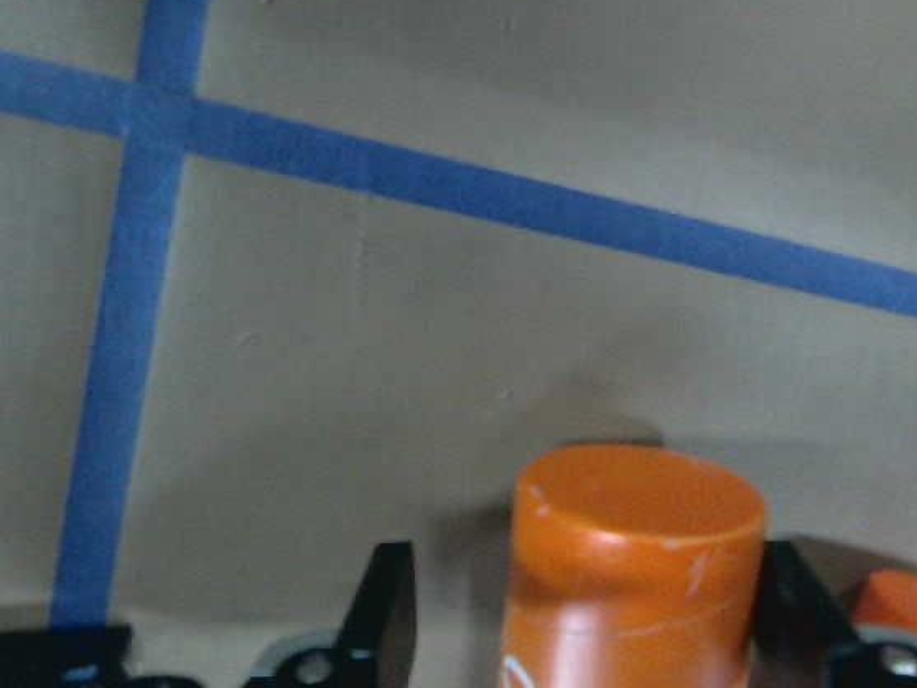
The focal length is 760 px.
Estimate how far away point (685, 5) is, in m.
0.156
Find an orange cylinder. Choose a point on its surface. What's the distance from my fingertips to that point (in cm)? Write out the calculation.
Where the fingertips would meet: pixel (590, 569), depth ≈ 16.0 cm
Orange cylinder: pixel (637, 540), depth ≈ 12.3 cm
Ahead = object depth - fingertip depth = 12.3 - 16.0 = -3.7 cm
Right of the fingertips ≈ 0.5 cm
Down from the fingertips ≈ -1.8 cm
Total distance = sqrt(ahead^2 + right^2 + down^2) = sqrt((-3.7)^2 + 0.5^2 + (-1.8)^2) = 4.1 cm
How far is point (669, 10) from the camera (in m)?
0.155
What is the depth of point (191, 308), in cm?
14.3
